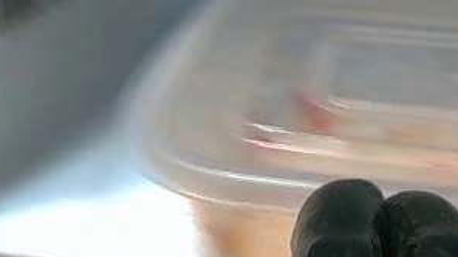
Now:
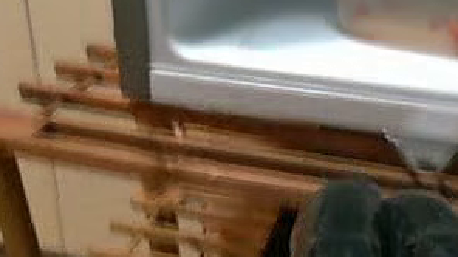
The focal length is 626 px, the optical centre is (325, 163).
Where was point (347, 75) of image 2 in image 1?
out of view
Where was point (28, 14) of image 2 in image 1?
out of view
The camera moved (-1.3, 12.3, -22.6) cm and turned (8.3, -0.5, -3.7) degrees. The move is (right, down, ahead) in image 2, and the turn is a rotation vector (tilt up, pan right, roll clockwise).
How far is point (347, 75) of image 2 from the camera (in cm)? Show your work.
Same point in image 1: out of view, so can't triangulate
Depth ≈ 41.6 cm
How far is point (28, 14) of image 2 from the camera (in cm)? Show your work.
Same point in image 1: out of view, so can't triangulate
Depth ≈ 91.4 cm
